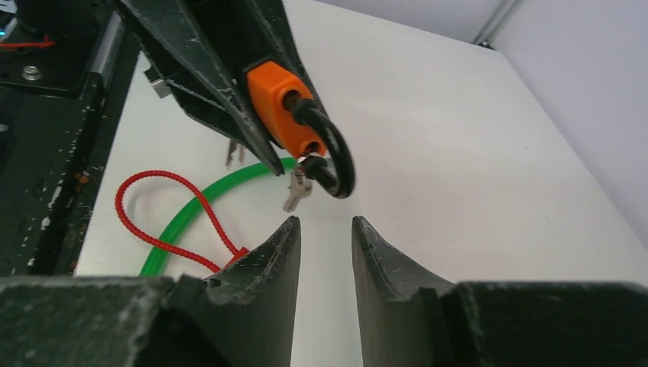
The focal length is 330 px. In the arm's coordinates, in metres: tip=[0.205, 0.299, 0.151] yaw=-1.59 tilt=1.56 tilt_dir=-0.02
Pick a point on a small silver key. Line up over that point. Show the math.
Small silver key: at (300, 187)
Going straight down, the gripper lands at: (267, 317)
Error right in the image ≈ -0.012 m, ignoring height (the point only appears right of the landing spot because of the viewpoint)
Error up in the image ≈ 0.018 m
Image right, in the arm's axes = (cos(yaw), sin(yaw)) = (cos(-1.59), sin(-1.59)) = (-0.019, -1.000)
Image up, in the arm's axes = (-sin(yaw), cos(yaw)) = (1.000, -0.019)
Move = error right · image right + error up · image up = -0.012 · (-0.019, -1.000) + 0.018 · (1.000, -0.019) = (0.018, 0.012) m
Goal = tip + move = (0.205, 0.299) + (0.018, 0.012) = (0.223, 0.311) m
Distance to move = √(0.018² + 0.012²) = 0.022 m
Lined up before the move (within 0.02 m)? 0.022 ≥ 0.02, so no
